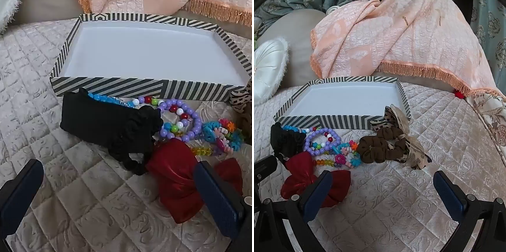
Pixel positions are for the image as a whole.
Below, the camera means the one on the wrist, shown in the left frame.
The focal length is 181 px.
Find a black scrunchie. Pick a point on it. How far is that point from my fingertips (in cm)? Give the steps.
Where the fingertips would meet: at (117, 161), depth ≈ 13.1 cm
Black scrunchie: at (108, 123), depth ≈ 17.1 cm
Forward = object depth − fingertip depth = 17.1 − 13.1 = 4.0 cm
Right of the fingertips ≈ -0.9 cm
Down from the fingertips ≈ -2.5 cm
Total distance = √(forward² + right² + down²) = √(4.0² + (-0.9)² + (-2.5)²) = 4.8 cm
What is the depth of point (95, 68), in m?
0.29
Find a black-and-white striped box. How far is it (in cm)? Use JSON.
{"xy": [108, 90], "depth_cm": 23.5}
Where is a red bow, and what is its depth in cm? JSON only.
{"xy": [179, 182], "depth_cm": 14.7}
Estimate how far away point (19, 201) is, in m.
0.07
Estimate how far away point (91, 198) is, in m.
0.16
